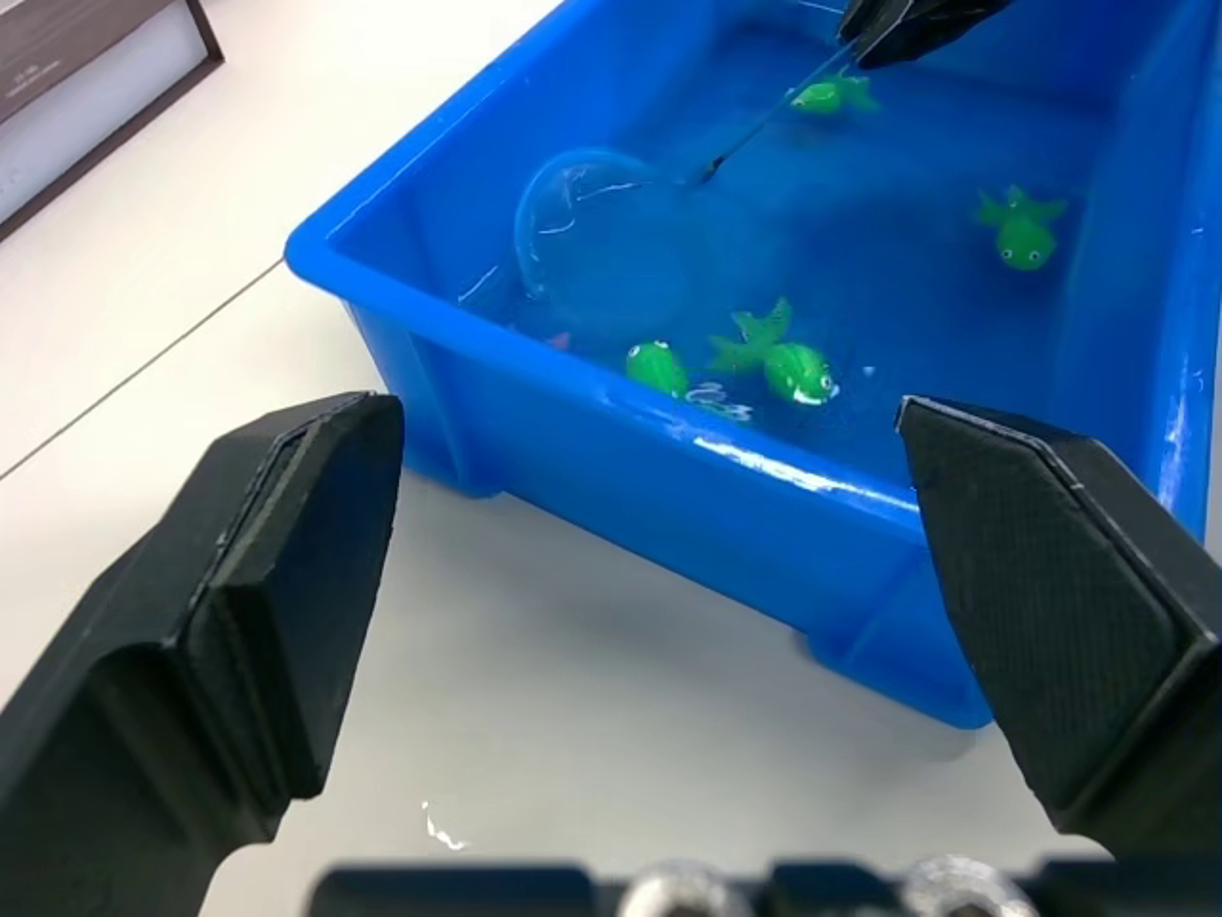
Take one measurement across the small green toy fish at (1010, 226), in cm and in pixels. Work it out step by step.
Physical size ≈ 2.5 cm
Opposite edges: (978, 218), (1054, 237)
Size in the image = √((1054 − 978)² + (237 − 218)²) = 78 px
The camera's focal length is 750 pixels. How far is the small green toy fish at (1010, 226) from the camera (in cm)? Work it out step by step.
Distance from the camera = focal length × physical size / size in the image = 750 × 2.5 / 78 = 24.0 cm
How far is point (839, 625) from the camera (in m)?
0.184
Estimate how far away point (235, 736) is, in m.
0.060
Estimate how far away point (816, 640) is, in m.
0.196
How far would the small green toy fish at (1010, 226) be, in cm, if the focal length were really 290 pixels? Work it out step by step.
Distance from the camera = focal length × physical size / size in the image = 290 × 2.5 / 78 = 9.3 cm
